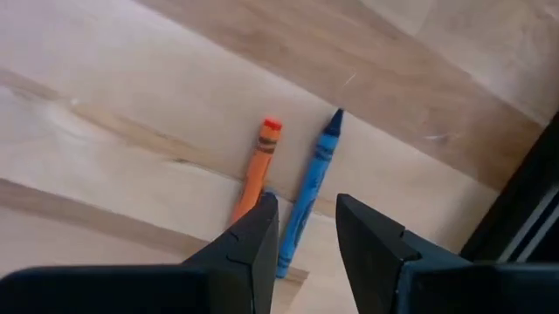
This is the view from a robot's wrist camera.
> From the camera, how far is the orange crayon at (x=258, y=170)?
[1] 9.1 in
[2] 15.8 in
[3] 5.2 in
[3]
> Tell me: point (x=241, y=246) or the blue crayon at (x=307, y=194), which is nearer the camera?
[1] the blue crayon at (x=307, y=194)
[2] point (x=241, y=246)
[2]
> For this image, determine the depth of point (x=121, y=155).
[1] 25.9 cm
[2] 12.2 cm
[2]
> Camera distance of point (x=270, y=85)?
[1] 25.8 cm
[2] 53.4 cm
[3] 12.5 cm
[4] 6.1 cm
[3]
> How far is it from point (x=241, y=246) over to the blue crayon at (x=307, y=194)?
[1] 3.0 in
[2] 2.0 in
[1]
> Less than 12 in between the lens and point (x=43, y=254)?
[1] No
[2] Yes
[2]
